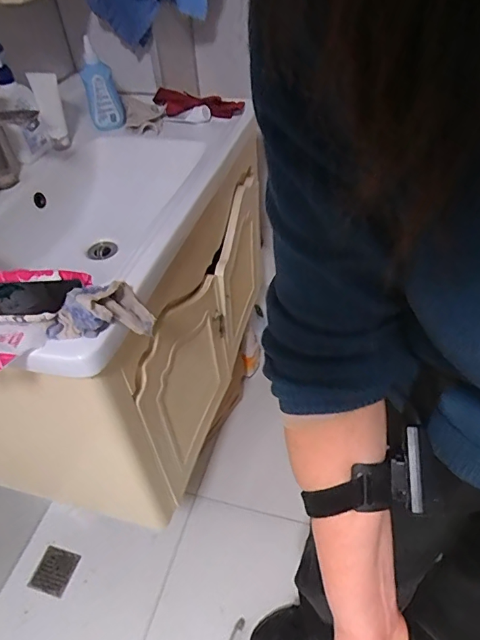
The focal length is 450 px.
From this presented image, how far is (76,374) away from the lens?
0.52 meters

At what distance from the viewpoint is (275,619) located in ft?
3.36

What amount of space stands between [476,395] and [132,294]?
40.5cm

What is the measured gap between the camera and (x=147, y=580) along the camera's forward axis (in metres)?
1.15

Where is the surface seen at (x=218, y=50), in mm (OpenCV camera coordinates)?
(-58, -730, 1229)

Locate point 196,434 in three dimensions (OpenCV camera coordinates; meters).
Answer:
(-0.091, 0.244, 0.963)

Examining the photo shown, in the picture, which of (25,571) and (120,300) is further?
(25,571)

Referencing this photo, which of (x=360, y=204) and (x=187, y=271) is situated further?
(x=187, y=271)

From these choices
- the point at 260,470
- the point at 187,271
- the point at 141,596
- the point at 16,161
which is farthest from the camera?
the point at 260,470

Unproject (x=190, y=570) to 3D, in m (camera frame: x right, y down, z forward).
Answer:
(-0.128, 0.646, 1.171)

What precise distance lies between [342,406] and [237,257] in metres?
0.77

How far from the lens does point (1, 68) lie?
824 mm

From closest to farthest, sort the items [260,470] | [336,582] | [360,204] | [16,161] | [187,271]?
[360,204] < [336,582] < [187,271] < [16,161] < [260,470]

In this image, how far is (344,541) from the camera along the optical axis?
33.5 cm

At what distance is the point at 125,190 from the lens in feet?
3.28

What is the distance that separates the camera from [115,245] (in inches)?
37.53

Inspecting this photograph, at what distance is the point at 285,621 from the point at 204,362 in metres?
0.62

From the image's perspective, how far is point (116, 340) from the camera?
548 mm

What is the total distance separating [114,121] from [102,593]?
1.15 meters

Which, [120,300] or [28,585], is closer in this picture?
[120,300]

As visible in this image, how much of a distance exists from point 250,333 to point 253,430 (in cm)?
32.0

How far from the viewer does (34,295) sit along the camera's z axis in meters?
0.90

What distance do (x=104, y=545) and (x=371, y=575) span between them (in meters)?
1.07
